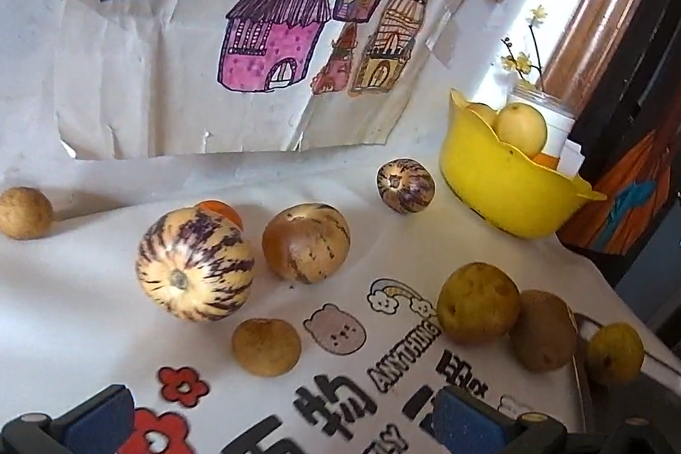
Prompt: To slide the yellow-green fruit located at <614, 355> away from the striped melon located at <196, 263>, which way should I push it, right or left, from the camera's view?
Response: right

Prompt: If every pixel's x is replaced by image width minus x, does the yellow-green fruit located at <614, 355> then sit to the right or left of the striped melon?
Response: left

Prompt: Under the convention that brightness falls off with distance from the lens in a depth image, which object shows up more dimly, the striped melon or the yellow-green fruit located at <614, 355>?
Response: the yellow-green fruit

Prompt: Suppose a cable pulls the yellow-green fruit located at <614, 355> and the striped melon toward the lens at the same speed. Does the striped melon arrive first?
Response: yes

